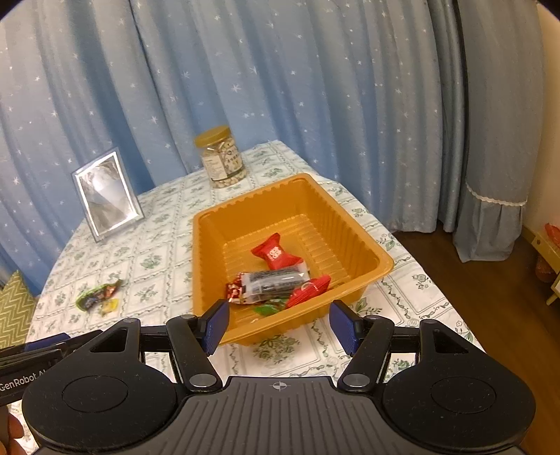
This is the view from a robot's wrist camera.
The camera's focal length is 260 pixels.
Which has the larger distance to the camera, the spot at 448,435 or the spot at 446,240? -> The spot at 446,240.
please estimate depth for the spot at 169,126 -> 29.9 inches.
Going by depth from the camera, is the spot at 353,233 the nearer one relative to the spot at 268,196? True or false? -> True.
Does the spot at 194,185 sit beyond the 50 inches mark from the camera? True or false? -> False.
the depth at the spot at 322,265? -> 14.3 inches.
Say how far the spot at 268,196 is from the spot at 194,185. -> 14.5 inches.
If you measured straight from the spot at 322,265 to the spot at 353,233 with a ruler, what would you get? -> 3.1 inches.
